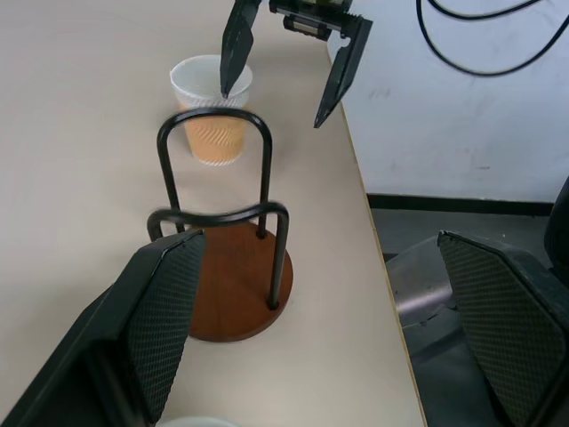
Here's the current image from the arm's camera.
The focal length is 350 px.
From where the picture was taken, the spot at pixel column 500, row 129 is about 931 millimetres away.
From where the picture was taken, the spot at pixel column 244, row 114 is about 222 millimetres away.
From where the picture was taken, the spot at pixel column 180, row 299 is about 82 millimetres away.
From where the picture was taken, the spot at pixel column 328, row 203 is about 338 millimetres away.
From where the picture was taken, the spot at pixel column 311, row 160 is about 372 millimetres away.
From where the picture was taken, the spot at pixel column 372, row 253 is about 308 millimetres away.
